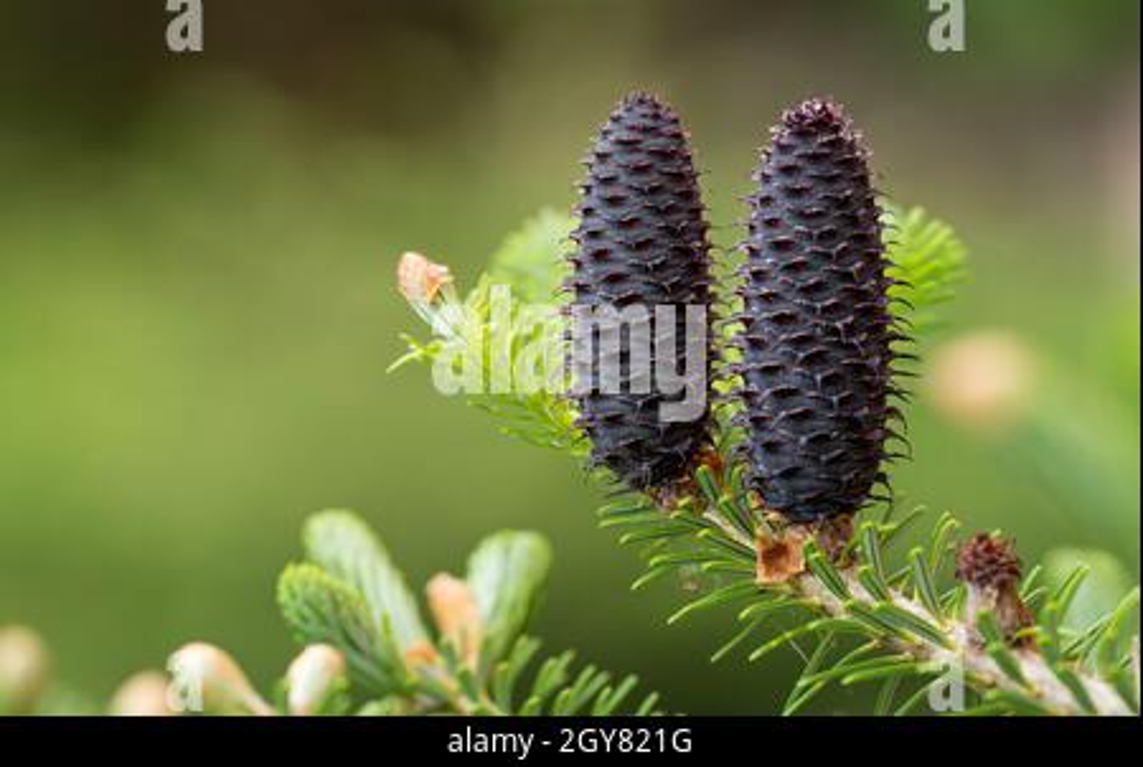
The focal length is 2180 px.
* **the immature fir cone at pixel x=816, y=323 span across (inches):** 0.9
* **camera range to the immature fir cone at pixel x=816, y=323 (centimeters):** 33.2
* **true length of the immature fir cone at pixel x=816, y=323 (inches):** 2.5
